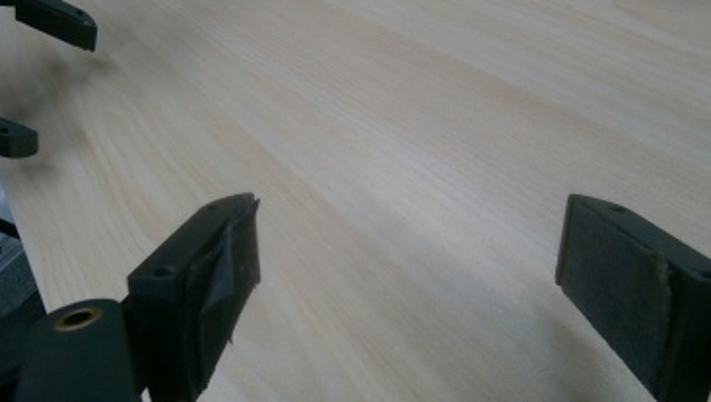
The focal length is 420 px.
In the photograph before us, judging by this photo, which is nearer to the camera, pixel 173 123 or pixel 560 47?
pixel 560 47

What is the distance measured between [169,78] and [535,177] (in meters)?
0.199

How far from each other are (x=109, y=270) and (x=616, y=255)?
0.185 m

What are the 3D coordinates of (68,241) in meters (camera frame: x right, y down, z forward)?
(-0.131, 0.019, 0.197)

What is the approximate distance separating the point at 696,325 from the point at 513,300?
0.063m

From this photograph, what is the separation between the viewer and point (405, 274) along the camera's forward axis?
0.139m

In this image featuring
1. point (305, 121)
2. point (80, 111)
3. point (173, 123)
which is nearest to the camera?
point (305, 121)

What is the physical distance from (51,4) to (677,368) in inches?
12.25

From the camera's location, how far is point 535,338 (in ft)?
0.386

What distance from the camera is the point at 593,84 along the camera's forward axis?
0.489 ft

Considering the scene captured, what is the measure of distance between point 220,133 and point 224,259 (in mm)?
134

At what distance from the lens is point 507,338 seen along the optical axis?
12.0cm

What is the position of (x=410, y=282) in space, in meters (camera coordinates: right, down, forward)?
(0.018, 0.026, 0.137)

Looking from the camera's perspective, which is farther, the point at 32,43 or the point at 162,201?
the point at 32,43

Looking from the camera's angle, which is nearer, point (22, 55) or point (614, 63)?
point (614, 63)

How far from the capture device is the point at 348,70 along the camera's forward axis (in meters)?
0.193

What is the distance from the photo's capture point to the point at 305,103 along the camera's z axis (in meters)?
0.191

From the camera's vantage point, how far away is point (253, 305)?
0.494 feet

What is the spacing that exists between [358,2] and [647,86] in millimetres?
139

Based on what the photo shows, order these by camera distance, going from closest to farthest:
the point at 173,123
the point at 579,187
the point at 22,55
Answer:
the point at 579,187, the point at 173,123, the point at 22,55

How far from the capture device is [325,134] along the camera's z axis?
17.8 cm

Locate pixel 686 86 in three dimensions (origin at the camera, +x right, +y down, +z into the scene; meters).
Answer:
(0.112, -0.039, 0.137)

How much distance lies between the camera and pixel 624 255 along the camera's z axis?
2.92 inches
